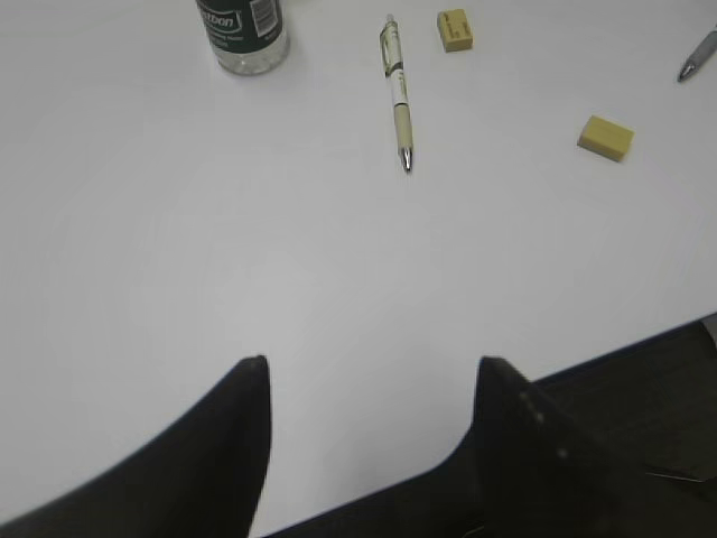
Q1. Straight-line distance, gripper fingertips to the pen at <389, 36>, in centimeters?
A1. 37.1cm

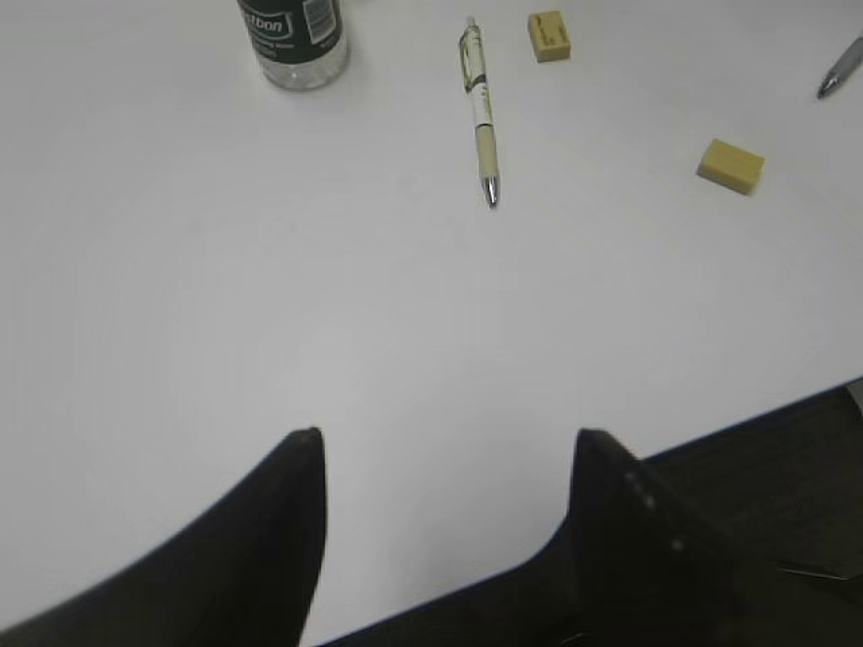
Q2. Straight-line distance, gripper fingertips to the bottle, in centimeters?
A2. 33.4cm

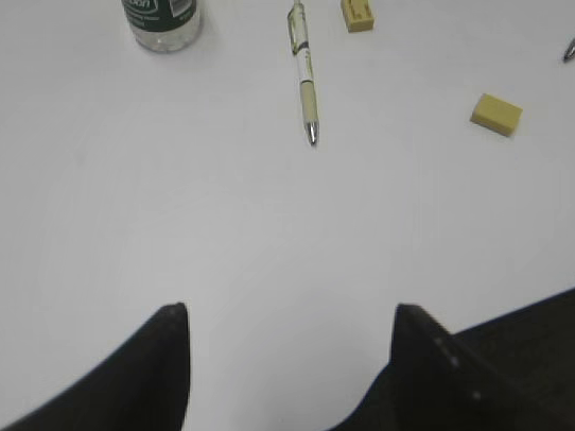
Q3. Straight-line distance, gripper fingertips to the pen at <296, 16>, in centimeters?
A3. 37.1cm

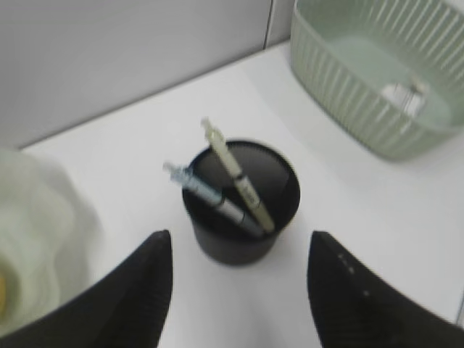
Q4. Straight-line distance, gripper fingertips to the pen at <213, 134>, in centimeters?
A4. 13.2cm

